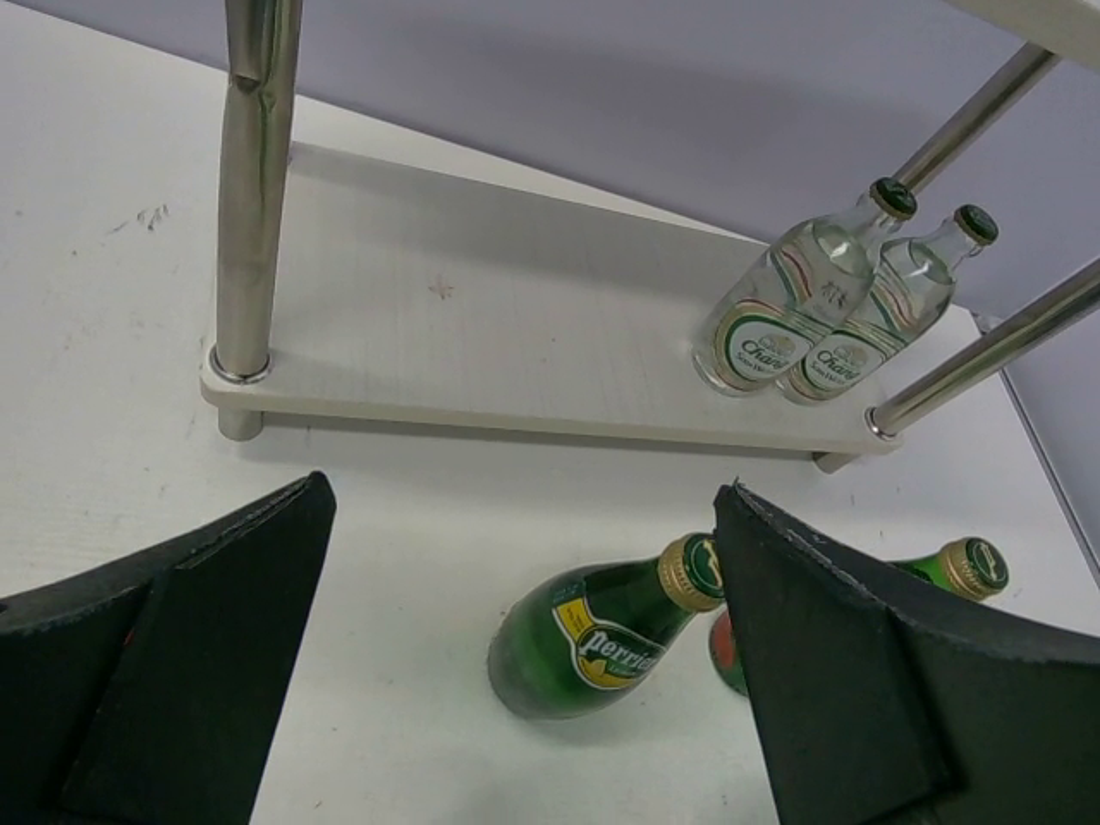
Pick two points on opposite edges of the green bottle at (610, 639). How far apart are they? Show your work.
Actual size ≈ 5.8 cm
Edge pixels: (586, 567), (628, 691)
Apparent size = √((628 − 586)² + (691 − 567)²) = 131 px
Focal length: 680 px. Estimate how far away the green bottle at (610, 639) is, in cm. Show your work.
Distance = focal length × actual size / apparent size = 680 × 5.8 / 131 = 30.1 cm
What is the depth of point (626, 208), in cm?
65.4
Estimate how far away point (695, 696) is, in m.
0.422
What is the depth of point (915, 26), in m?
0.528
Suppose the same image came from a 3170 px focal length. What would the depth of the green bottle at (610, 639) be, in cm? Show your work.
Distance = focal length × actual size / apparent size = 3170 × 5.8 / 131 = 140.4 cm
